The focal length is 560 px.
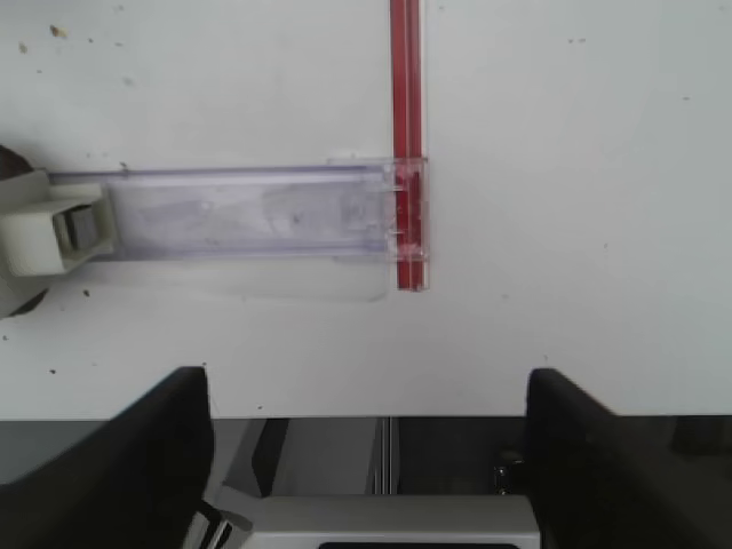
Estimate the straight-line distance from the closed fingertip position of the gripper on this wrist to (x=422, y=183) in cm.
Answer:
10.8

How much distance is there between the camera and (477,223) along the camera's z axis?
8.31 inches

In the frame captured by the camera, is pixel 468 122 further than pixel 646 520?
Yes

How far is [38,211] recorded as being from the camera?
175mm

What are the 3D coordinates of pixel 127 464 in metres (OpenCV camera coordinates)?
(-0.036, 0.031, 0.083)

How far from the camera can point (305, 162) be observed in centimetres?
20.6

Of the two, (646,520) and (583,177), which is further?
(583,177)

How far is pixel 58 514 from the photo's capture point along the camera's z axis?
0.222 ft

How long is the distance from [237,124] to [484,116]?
0.089 metres

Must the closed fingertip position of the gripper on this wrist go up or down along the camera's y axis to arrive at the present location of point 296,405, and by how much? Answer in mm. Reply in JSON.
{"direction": "down", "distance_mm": 29}

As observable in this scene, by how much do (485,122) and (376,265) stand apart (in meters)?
0.066

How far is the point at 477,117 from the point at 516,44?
27mm

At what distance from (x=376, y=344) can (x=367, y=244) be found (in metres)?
0.043

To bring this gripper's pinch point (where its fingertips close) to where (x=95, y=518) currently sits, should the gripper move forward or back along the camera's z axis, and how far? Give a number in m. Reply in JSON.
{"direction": "back", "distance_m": 0.046}

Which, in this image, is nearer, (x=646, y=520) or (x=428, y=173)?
(x=646, y=520)

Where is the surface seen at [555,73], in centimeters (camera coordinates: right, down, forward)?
(6.5, -6.4, 19.6)

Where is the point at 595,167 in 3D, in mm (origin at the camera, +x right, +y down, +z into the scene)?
(82, -33, 204)

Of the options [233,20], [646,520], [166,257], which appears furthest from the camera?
[166,257]

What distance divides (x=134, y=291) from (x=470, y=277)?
0.133 meters

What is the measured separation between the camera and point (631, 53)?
0.193 meters

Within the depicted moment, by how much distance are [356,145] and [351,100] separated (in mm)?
16

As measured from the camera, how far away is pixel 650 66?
194 millimetres

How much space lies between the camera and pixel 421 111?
200 mm

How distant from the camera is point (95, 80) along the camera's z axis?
200mm

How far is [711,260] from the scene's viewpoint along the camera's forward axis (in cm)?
21.3

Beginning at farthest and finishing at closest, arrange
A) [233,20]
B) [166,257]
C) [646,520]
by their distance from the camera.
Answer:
1. [166,257]
2. [233,20]
3. [646,520]

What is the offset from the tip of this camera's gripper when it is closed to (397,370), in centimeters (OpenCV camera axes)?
(1.2, 1.3, 11.0)
